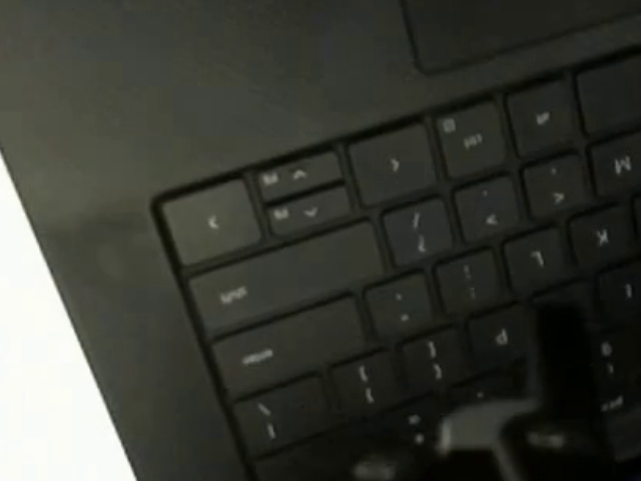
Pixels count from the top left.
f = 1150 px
Q: Distance of the spot at [310, 165] from the lens?
A: approx. 0.280 metres
Q: whether the spot at [417, 148] is farther from the viewer than the spot at [379, 466]
True or false?
A: true
Q: how far away is the spot at [96, 305] from the camera in this shot
A: approx. 0.281 metres
Q: Any idea how far the spot at [417, 148] is from the spot at [365, 425]?
A: approx. 0.075 metres
Q: Estimate how far from the lens the spot at [14, 60] is.
A: approx. 0.260 metres
Q: Can you tell how far the spot at [365, 425] is from the camera?
A: approx. 0.304 metres
